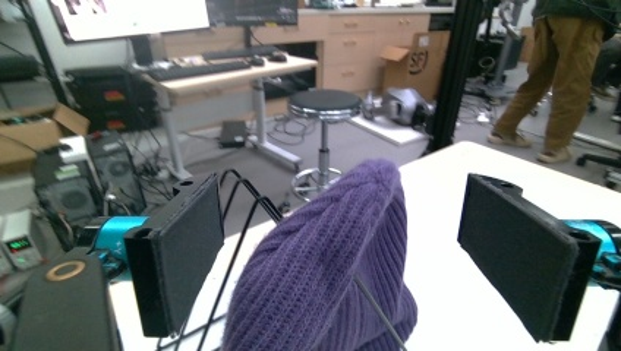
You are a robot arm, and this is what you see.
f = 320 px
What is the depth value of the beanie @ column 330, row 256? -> I'd estimate 149 mm.
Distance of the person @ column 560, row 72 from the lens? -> Around 1825 mm.
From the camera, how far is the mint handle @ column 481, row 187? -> I can't see the mint handle here.
